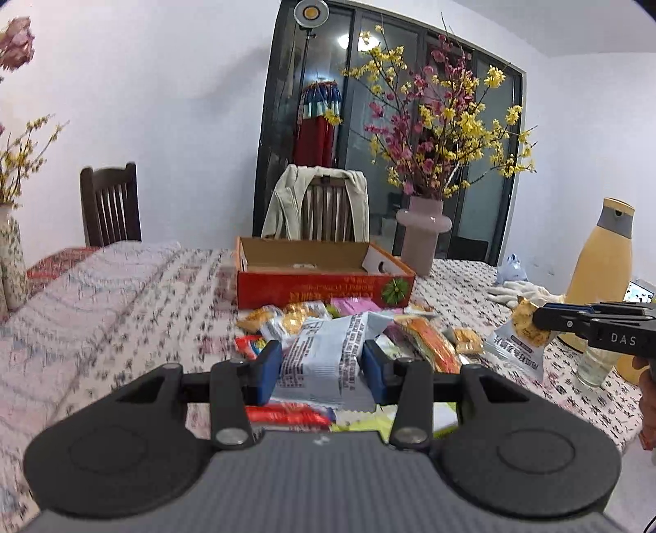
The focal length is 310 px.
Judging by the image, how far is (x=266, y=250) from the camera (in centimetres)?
70.3

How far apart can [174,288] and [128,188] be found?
83.9cm

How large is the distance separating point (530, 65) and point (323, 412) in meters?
3.51

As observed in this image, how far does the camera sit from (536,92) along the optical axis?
2112 mm

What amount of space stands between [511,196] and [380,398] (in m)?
3.08

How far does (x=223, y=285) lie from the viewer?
582 mm

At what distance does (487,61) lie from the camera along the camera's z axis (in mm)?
2029

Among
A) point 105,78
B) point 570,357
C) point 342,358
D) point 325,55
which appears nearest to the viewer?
point 342,358

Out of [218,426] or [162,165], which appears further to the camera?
[162,165]

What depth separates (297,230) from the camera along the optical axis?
1.45m

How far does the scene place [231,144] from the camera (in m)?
1.82

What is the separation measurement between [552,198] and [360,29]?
2368 mm

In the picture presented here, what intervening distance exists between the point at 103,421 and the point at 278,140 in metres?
2.14

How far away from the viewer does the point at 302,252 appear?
2.381 feet

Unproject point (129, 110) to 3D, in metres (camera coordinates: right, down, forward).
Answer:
(-1.224, -1.025, 1.457)

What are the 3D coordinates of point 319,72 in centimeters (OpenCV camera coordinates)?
(-2.5, -144.5, 188.6)

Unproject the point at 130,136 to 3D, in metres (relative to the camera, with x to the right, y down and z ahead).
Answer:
(-1.215, -0.854, 1.515)

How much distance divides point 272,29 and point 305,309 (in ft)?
6.94

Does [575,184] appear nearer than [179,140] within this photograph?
No

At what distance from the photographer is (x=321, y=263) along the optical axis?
74.5 centimetres

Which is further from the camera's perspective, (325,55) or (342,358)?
(325,55)

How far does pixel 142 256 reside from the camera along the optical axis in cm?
63.1

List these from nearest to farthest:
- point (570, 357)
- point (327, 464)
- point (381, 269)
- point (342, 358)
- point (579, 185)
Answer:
1. point (327, 464)
2. point (342, 358)
3. point (570, 357)
4. point (381, 269)
5. point (579, 185)
